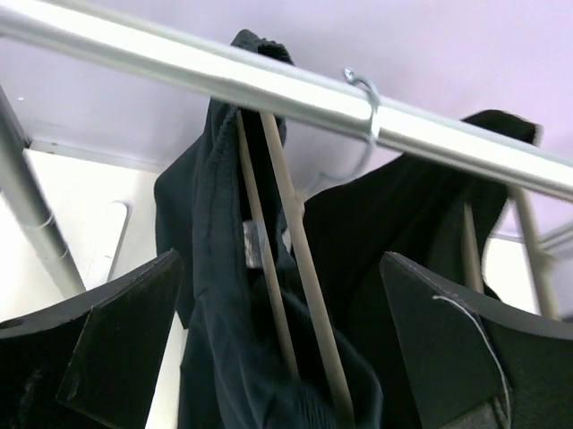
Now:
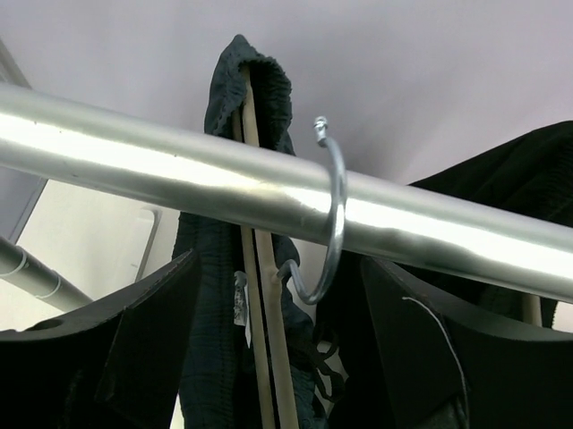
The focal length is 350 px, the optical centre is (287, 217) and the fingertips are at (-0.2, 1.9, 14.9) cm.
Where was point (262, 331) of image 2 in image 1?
[273, 264]
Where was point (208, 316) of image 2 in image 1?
[223, 258]
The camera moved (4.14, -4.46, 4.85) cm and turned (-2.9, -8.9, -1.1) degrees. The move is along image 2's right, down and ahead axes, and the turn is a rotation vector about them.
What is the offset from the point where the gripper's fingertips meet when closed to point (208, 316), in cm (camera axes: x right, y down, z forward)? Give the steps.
Match in image 1: (223, 258)
Lens distortion: small
Without the rotation = (223, 258) rotated by (2.9, 8.9, 1.1) degrees = (278, 239)
Parallax in y = 239 - 316 = -77 px
Pixels from centre = 239 - 217 = 22 px
Depth = (focal length × move down - pixels from centre × move ahead) / parallax = (350 × (-4.46) - 22 × 4.85) / (-77) = (-1561 - 106.7) / (-77) = -1667.7 / (-77) = 21.7 cm
Right of the camera = (x - centre x) × depth / focal length = (208 - 287) × 21.7 / 350 = -4.9 cm
Down from the camera = (y - centre y) × depth / focal length = (316 - 217) × 21.7 / 350 = 6.1 cm
From the fingertips = (right, down, depth) - fingertips = (-4.9, 6.1, 21.7) - (-0.2, 1.9, 14.9) = (-4.7, 4.2, 6.8) cm
Between the fingers? no
